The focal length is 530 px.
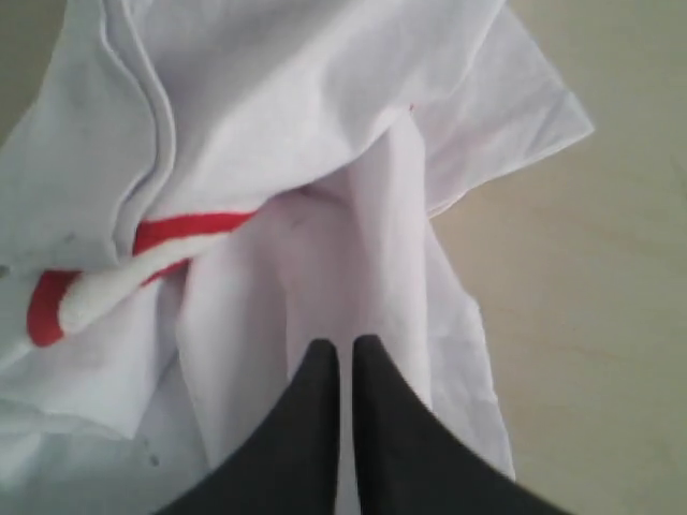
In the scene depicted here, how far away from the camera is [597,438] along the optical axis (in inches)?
8.31

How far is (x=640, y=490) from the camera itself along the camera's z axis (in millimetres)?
206

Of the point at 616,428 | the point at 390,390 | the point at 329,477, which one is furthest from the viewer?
the point at 616,428

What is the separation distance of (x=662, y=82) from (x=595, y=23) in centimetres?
4.0

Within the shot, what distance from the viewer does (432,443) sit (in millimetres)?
74

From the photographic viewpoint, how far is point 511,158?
0.771ft

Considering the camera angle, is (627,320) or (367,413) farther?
(627,320)

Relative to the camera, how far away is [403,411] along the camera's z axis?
82mm

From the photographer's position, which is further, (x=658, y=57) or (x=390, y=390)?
(x=658, y=57)

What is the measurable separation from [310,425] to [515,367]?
0.162 meters

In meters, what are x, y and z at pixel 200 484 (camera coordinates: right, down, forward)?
(-0.017, 0.030, 0.064)

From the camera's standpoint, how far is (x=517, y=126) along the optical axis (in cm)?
23.7

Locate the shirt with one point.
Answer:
[456,354]

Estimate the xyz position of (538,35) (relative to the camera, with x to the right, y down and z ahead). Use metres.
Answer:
(0.089, -0.091, 0.243)

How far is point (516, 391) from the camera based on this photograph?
21.9 cm

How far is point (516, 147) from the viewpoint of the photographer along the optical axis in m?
0.235

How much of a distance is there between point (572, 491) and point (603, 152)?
0.139 m

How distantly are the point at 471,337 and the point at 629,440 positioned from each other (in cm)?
7.1
